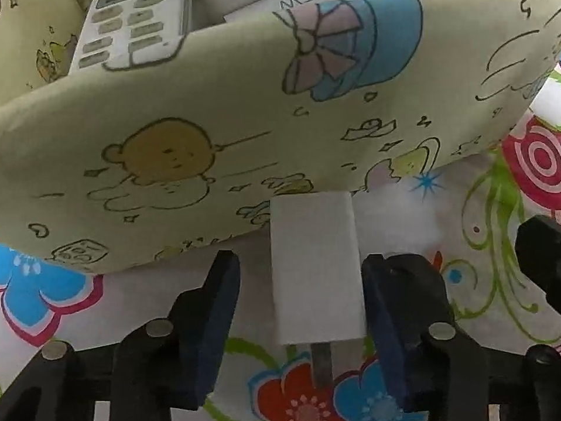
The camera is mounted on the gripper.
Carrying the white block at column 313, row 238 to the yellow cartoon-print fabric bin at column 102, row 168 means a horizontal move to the left in the frame.
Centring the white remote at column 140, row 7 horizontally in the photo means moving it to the right.
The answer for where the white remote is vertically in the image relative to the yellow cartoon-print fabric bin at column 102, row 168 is up.
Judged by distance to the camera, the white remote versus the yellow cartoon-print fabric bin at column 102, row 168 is farther.
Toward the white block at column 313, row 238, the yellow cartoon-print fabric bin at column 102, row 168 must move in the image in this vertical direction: down.
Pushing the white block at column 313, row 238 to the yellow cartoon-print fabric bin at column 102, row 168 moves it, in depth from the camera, closer
